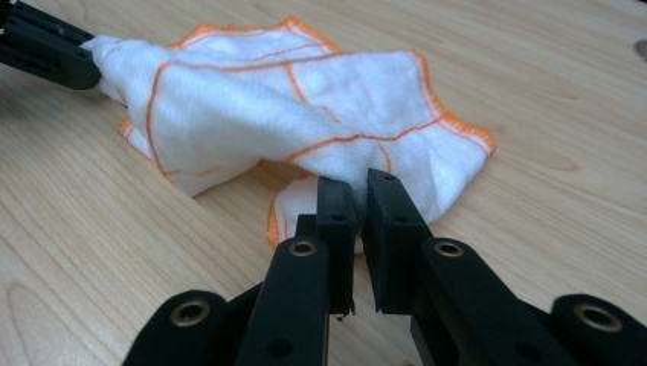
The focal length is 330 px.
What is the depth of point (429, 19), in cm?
27.1
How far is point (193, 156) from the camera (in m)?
0.130
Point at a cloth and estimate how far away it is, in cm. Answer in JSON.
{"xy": [243, 95], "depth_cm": 10.9}
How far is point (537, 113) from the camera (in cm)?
20.6
